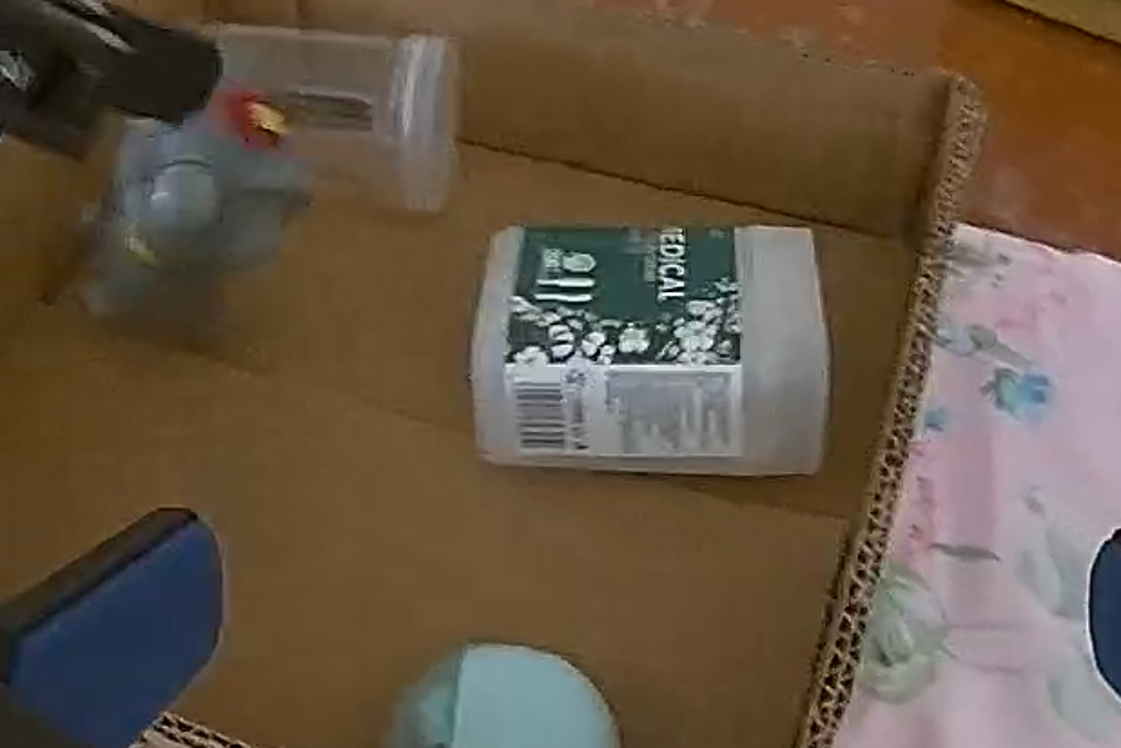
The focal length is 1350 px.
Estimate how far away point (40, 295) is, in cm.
37.3
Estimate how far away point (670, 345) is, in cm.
31.7
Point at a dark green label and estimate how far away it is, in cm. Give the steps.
Pixel: (599, 295)
Opposite edges: (512, 297), (739, 297)
Span in the image = 739 - 512 = 227 px
Actual span ≈ 5.6 cm
Depth = focal length × actual span / span in the image = 1350 × 5.6 / 227 = 33.3 cm
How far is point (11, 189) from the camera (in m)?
0.35
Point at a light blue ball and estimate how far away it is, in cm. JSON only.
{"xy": [499, 730], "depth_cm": 26.3}
